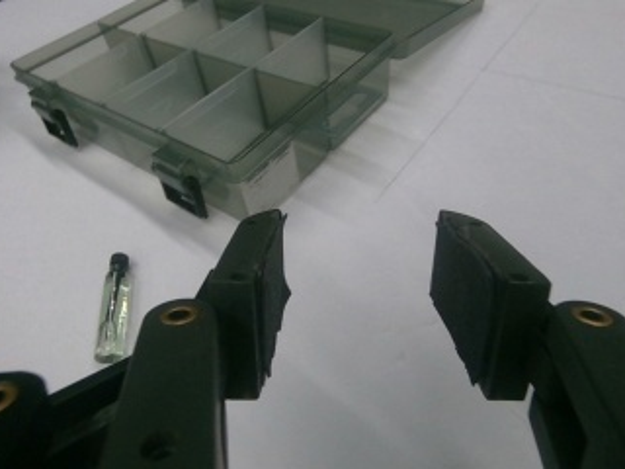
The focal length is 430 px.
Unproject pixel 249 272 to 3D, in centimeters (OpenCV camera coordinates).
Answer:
(-1.1, 0.7, 7.7)

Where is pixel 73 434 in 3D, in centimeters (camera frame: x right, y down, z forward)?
(-3.4, 2.9, 6.2)

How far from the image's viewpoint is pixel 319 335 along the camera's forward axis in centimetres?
16.6

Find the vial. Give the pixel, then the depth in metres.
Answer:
(112, 305), 0.182 metres

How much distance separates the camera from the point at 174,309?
2.86 inches

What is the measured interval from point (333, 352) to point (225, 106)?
0.444 ft

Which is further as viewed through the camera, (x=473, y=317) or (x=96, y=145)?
(x=96, y=145)

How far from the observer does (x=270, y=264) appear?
0.086 meters

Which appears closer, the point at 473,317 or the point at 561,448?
the point at 561,448

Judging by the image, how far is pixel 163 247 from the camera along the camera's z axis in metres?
0.206

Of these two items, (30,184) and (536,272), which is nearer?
(536,272)

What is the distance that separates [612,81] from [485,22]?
0.105 meters

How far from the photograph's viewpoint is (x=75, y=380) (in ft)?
0.548

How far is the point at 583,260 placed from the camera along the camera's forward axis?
17.1cm

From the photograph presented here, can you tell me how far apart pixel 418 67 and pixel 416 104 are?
0.140ft

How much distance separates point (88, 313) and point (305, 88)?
0.467 feet

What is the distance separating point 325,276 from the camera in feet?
0.599

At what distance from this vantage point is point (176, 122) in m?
0.198
